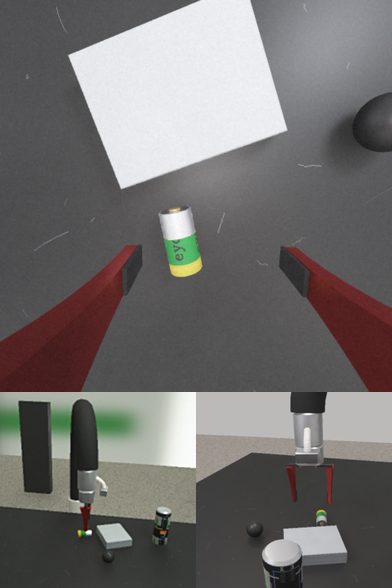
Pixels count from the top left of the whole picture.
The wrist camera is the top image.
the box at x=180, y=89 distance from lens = 14.8 cm
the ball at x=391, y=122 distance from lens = 13.6 cm
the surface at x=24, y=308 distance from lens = 20.8 cm
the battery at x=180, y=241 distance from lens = 16.5 cm
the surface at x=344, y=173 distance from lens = 17.7 cm
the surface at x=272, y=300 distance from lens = 19.6 cm
